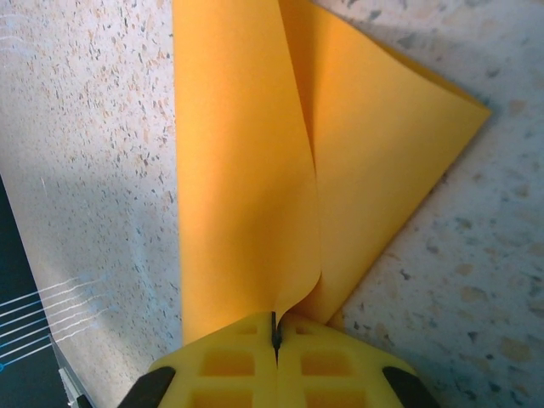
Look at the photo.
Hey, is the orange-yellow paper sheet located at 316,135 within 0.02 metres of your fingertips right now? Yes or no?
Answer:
no
